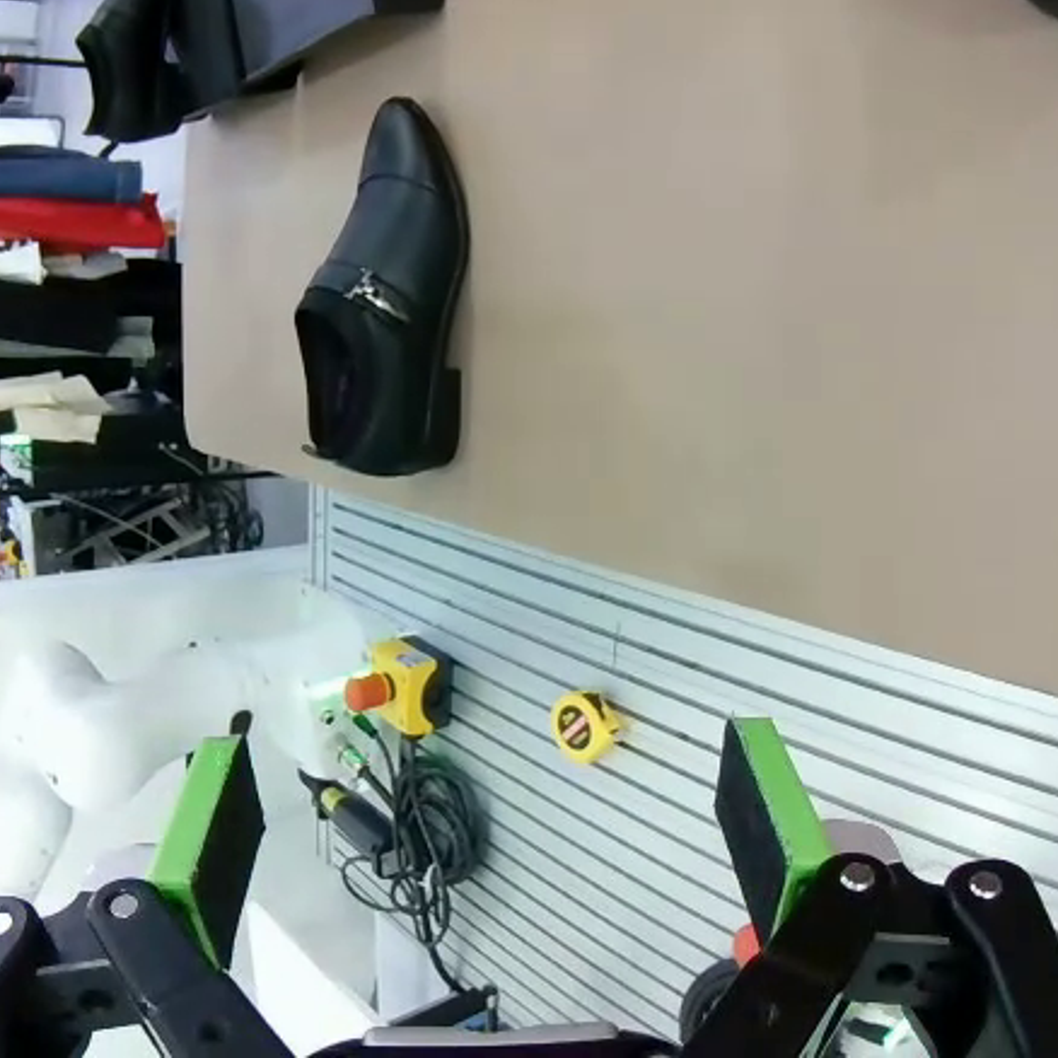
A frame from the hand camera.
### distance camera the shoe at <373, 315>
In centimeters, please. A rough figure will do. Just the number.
56

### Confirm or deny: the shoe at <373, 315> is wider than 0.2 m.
no

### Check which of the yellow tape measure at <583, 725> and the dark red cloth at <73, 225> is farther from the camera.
dark red cloth

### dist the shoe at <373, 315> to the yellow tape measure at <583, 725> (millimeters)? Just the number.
378

